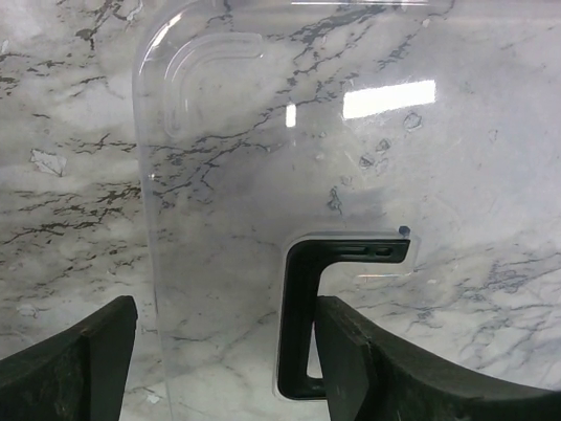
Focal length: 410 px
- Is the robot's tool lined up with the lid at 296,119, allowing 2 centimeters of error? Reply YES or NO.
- NO
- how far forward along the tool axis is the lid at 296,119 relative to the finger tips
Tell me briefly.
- About 3.6 centimeters, forward only.
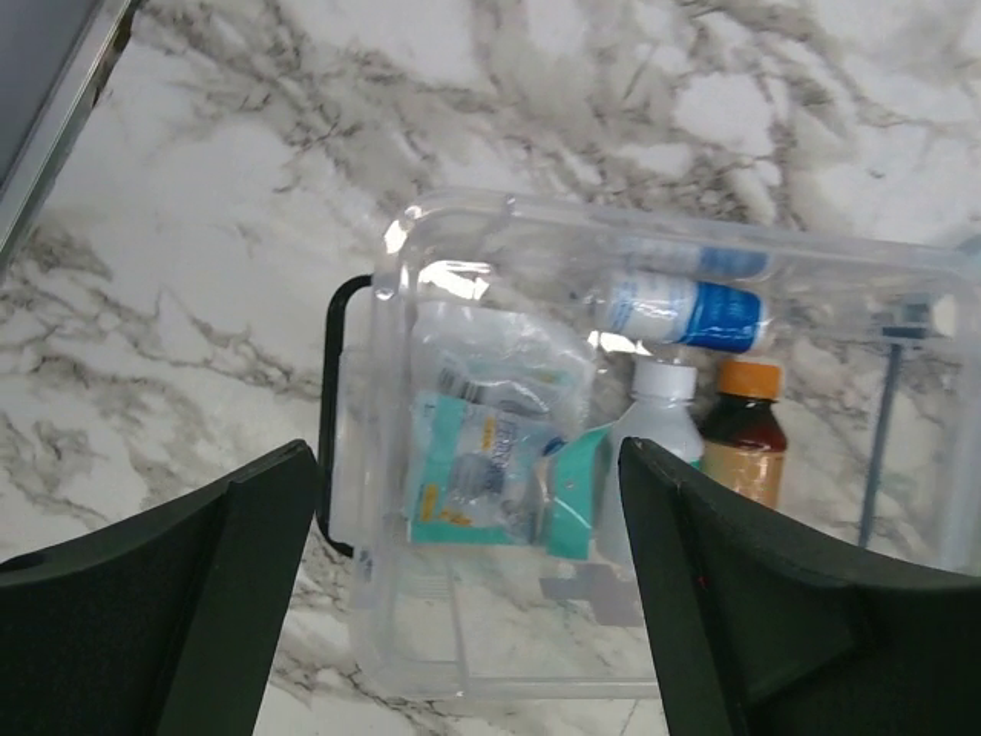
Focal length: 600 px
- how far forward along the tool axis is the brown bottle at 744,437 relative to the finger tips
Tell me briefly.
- About 7.8 centimeters, forward only.
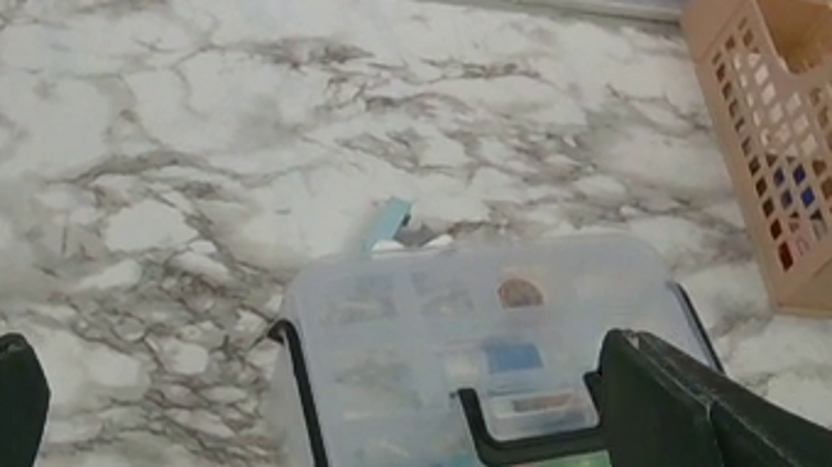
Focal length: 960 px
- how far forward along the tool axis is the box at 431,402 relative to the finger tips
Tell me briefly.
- About 14.4 centimeters, forward only.
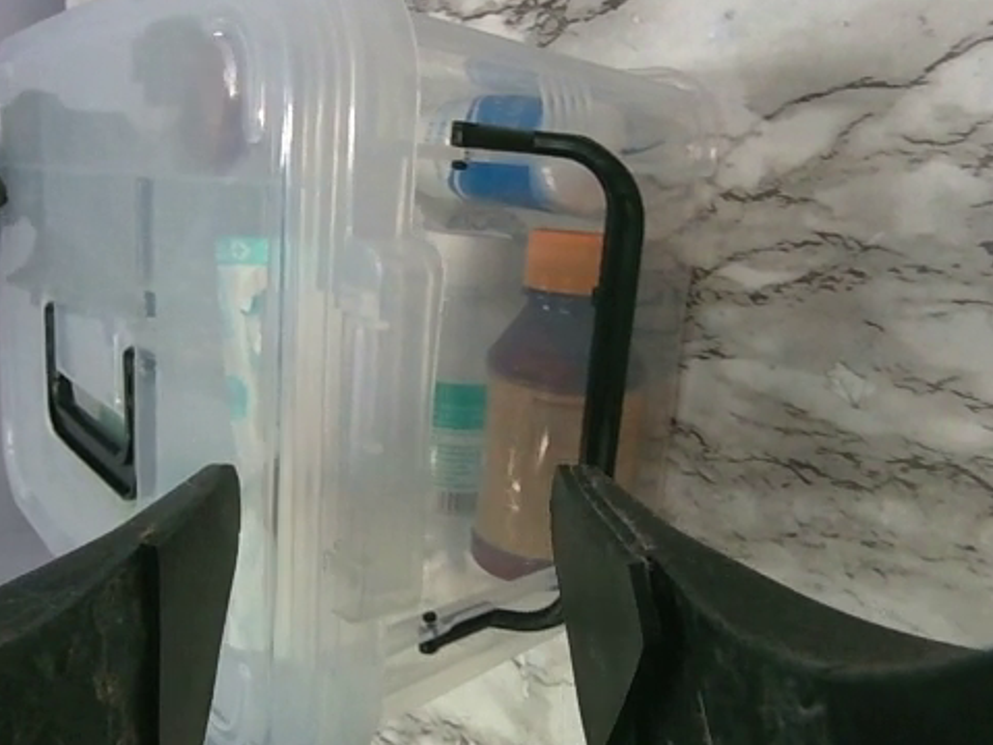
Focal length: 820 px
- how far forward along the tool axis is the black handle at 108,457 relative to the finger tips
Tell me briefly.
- About 4.0 centimeters, forward only.
